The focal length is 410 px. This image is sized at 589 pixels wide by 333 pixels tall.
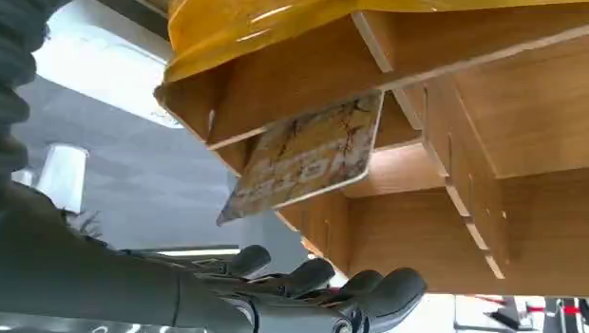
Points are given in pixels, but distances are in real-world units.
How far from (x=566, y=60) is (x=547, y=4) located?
6.2cm

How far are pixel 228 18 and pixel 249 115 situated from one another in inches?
1.60

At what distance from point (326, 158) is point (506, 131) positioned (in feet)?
0.38

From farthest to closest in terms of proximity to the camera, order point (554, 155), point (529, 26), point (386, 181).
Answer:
point (386, 181) → point (554, 155) → point (529, 26)

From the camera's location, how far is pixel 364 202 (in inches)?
10.55

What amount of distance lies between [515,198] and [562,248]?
3.2cm

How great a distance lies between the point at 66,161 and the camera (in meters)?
2.92

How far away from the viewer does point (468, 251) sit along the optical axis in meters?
0.22

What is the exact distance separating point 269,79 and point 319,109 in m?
0.04

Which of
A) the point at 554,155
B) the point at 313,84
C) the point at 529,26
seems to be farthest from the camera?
the point at 554,155

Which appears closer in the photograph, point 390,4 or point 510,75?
point 390,4

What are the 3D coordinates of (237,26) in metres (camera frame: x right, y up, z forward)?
(-0.021, 0.050, 0.150)

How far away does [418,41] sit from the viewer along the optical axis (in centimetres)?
12.8

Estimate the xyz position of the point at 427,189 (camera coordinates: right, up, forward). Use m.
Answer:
(0.079, -0.014, 0.245)

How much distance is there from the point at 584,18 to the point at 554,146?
4.24 inches

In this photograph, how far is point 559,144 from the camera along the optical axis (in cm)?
18.8

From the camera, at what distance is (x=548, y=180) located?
0.667 ft

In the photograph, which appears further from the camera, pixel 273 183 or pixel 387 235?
pixel 387 235

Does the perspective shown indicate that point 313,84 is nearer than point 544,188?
Yes

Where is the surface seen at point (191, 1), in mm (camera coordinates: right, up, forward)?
(-44, 70, 178)

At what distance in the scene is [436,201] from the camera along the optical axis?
0.782ft

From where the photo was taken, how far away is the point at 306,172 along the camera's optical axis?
12.2cm

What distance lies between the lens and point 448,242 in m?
0.23
